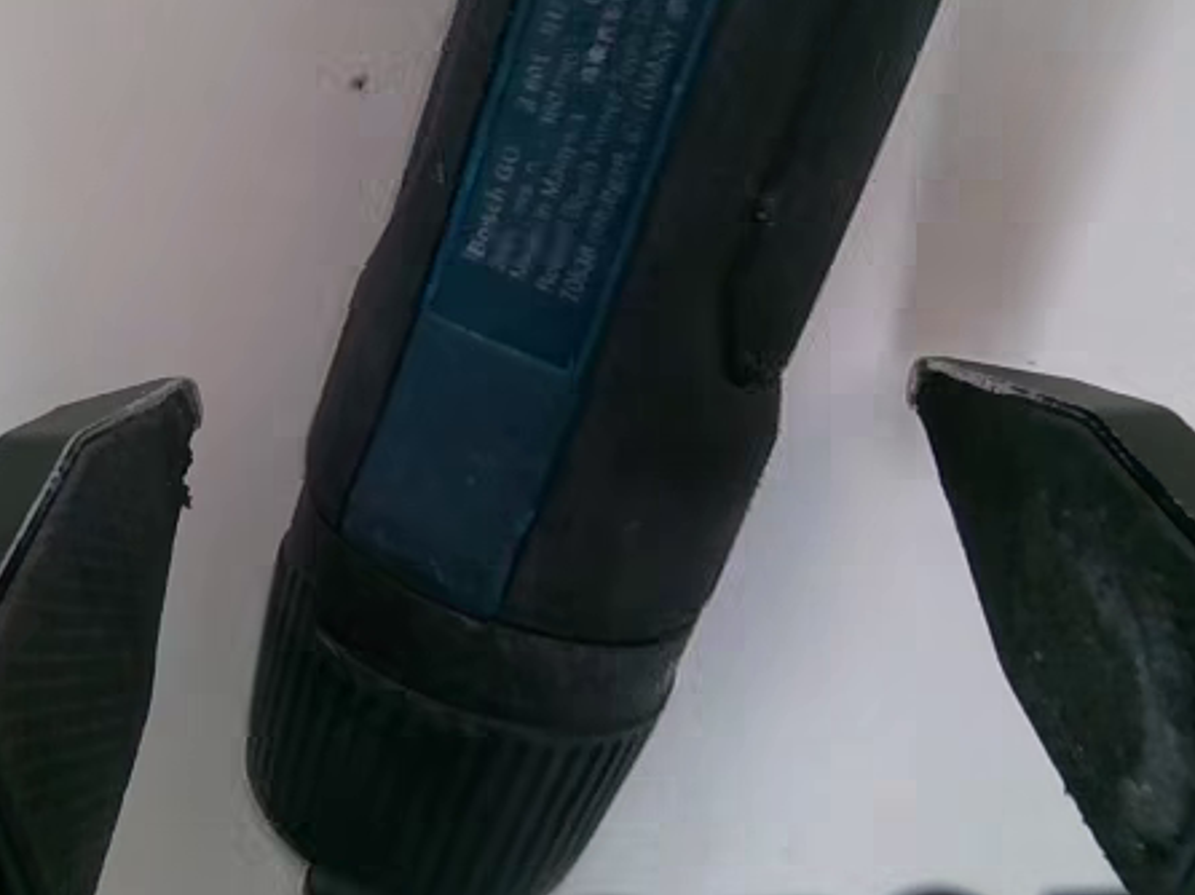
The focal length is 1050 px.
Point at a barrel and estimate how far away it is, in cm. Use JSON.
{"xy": [649, 215], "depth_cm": 7.4}
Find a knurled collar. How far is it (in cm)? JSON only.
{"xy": [459, 765], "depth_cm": 8.7}
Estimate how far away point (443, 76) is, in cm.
8.2
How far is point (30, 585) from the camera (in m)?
0.068
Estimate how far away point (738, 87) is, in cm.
7.2
